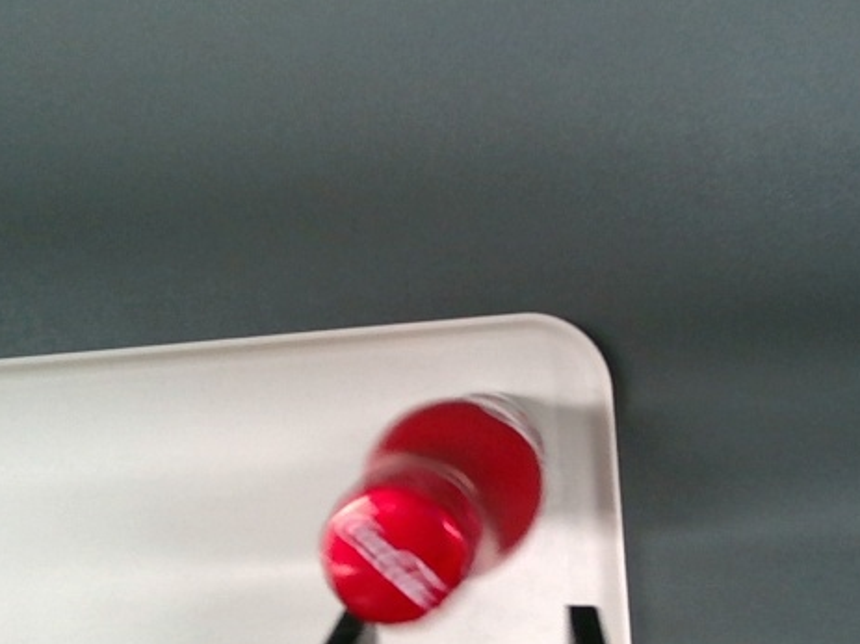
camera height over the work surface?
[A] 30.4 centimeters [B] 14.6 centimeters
A
